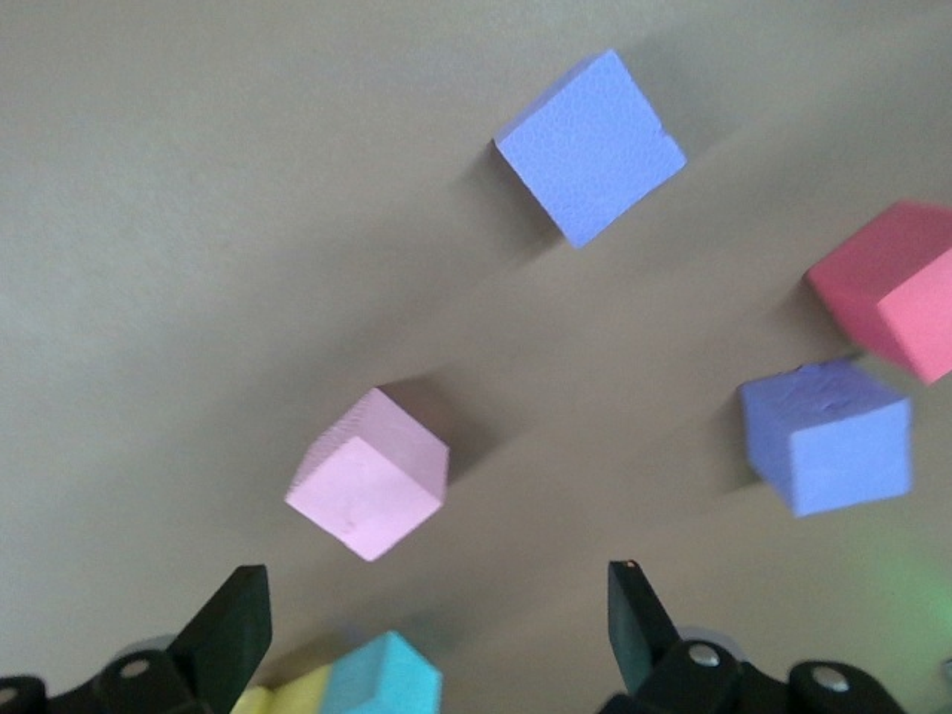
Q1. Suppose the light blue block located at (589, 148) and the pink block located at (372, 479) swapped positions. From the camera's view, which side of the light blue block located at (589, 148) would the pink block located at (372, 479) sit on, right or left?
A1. right

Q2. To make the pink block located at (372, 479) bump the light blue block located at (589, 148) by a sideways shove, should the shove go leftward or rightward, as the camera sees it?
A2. rightward

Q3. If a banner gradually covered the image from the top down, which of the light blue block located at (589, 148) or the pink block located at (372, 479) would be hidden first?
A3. the light blue block

